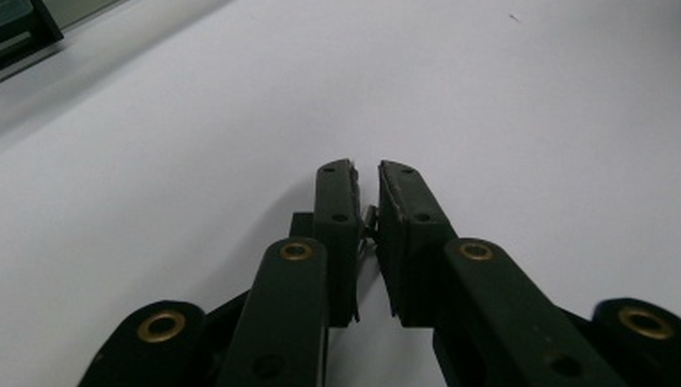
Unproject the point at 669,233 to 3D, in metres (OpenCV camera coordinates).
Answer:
(0.112, 0.014, 0.130)

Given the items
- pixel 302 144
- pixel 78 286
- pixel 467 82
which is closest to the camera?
pixel 78 286

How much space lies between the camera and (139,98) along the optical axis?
11.4 cm

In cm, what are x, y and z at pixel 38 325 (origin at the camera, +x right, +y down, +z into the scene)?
(-7.0, 3.0, 8.7)

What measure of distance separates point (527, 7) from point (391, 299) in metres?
0.142

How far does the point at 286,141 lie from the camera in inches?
4.62

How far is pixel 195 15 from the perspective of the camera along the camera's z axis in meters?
0.131

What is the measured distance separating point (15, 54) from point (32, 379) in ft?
0.278

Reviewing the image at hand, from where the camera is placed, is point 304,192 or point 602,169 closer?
point 304,192

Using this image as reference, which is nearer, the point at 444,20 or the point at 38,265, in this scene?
the point at 38,265

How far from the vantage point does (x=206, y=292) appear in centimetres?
9.6

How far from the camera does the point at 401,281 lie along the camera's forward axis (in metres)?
0.078

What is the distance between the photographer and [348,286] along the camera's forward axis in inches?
3.06

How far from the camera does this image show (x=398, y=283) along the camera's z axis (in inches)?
3.16

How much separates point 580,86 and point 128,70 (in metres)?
0.163

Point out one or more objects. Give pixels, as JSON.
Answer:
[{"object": "small metal screw", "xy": [369, 224]}]

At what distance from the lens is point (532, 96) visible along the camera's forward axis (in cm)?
14.3
